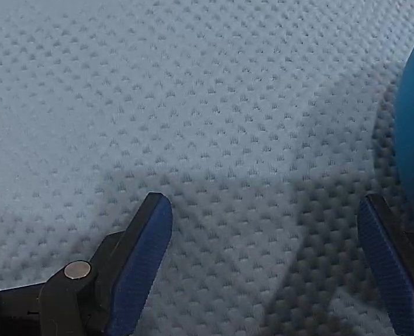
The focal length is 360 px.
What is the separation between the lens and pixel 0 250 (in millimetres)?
111

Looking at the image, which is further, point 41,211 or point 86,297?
point 41,211

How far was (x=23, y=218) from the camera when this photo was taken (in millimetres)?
115

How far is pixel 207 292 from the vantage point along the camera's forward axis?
0.375ft

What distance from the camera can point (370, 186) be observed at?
126mm

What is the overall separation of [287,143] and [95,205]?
72mm

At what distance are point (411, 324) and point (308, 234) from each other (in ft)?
0.19

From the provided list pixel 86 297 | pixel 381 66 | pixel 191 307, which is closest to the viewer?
pixel 86 297

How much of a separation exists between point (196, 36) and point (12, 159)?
87 mm

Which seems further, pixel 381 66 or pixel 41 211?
pixel 381 66

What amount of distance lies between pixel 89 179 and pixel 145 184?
20 millimetres

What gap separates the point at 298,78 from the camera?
13.5cm

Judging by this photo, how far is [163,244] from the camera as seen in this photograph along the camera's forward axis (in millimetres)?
109

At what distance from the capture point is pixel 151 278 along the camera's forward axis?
98 millimetres

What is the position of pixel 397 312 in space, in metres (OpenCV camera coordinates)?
(0.045, 0.038, 0.075)

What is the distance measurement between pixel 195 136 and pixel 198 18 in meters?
0.05

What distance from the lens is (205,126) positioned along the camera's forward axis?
0.13m

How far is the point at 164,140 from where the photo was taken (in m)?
0.12

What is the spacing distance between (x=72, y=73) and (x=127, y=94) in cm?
2.5

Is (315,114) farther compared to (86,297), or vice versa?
(315,114)

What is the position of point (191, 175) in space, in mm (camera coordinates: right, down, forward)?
(-5, 3, 123)

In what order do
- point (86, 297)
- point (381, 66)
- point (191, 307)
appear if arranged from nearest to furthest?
point (86, 297)
point (191, 307)
point (381, 66)

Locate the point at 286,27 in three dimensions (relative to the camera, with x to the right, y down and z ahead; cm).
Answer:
(3.3, -6.0, 14.0)
